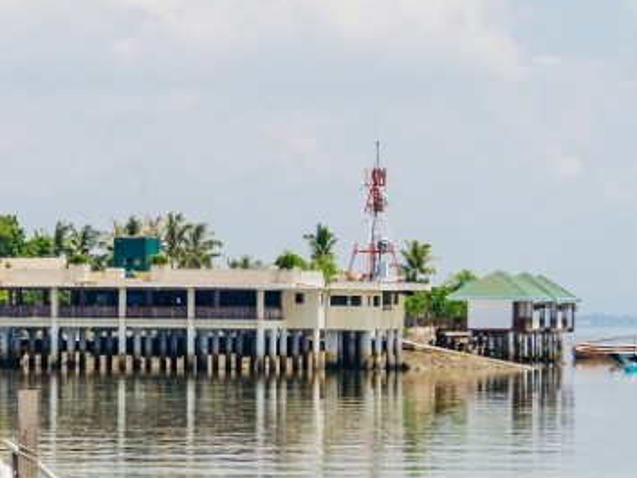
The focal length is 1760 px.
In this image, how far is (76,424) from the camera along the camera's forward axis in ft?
205

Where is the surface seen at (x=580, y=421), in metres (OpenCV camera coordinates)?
(10.92, 7.66, 74.56)

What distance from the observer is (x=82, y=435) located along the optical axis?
57.6 meters

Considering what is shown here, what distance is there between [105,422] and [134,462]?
1586cm

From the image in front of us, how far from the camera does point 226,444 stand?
55.5 meters

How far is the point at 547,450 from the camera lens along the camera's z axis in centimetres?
5834

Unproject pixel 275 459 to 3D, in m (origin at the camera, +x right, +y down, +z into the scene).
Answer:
(-1.24, 6.37, 50.88)

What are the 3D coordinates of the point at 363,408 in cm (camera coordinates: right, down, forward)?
(199, 749, 7788)

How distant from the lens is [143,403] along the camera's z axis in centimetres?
7557

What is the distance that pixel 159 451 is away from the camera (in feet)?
169

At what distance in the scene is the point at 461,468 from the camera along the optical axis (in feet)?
164

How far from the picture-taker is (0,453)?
4765cm

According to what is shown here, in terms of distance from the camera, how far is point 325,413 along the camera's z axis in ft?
239
